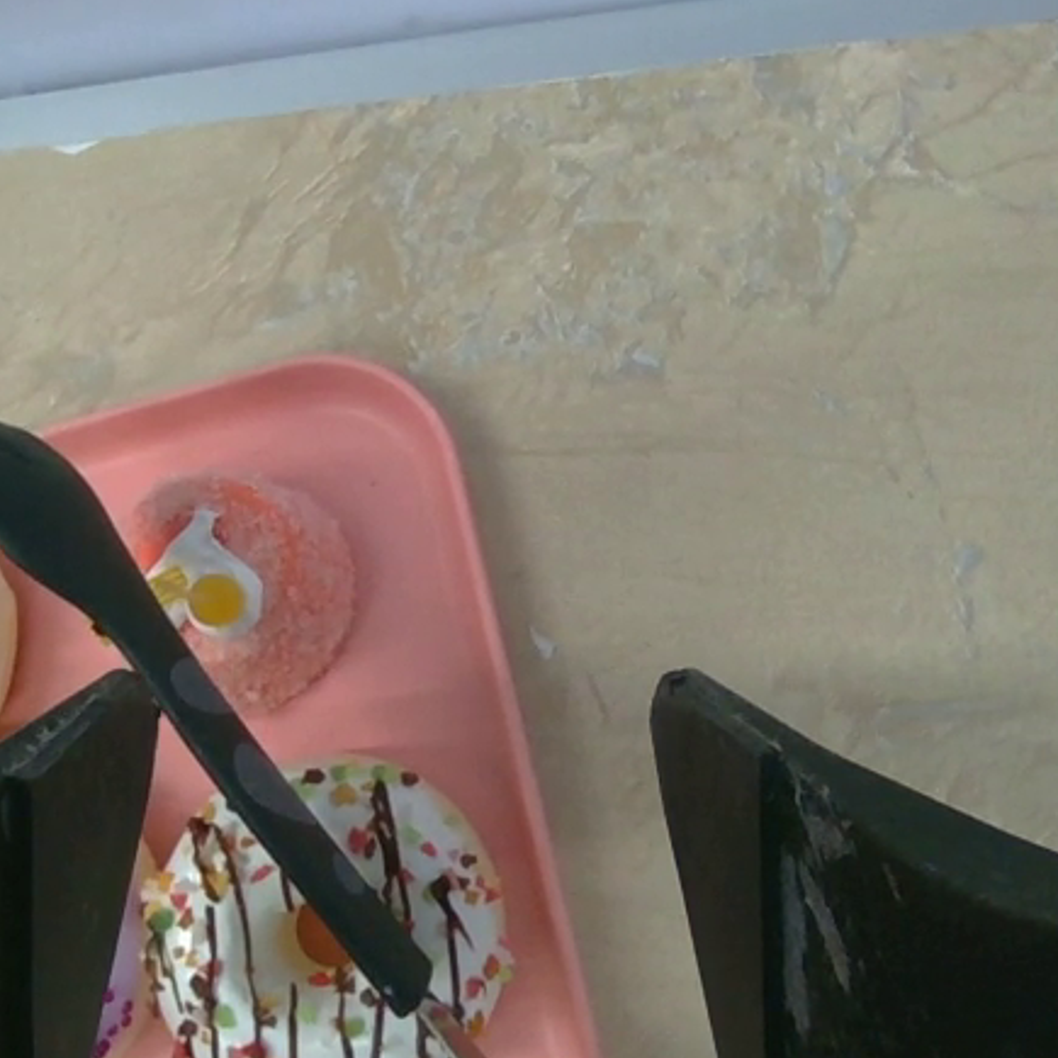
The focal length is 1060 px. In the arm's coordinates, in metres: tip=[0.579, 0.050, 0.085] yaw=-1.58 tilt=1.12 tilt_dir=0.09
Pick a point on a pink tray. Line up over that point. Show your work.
Pink tray: at (327, 424)
Spot straight below the gripper: (476, 732)
Gap right in the picture ≈ -0.035 m
Gap up in the picture ≈ 0.072 m
Picture right, in the arm's axes = (cos(yaw), sin(yaw)) = (cos(-1.58), sin(-1.58)) = (-0.009, -1.000)
Picture up, in the arm's axes = (-sin(yaw), cos(yaw)) = (1.000, -0.009)
Move = gap right × picture right + gap up × picture up = -0.035 × (-0.009, -1.000) + 0.072 × (1.000, -0.009) = (0.072, 0.034) m
New position = tip + move = (0.579, 0.050) + (0.072, 0.034) = (0.651, 0.084) m
Length of the move = √(0.072² + 0.034²) = 0.080 m
Lined up before moving (within 0.02 m)? 0.080 ≥ 0.02, so no
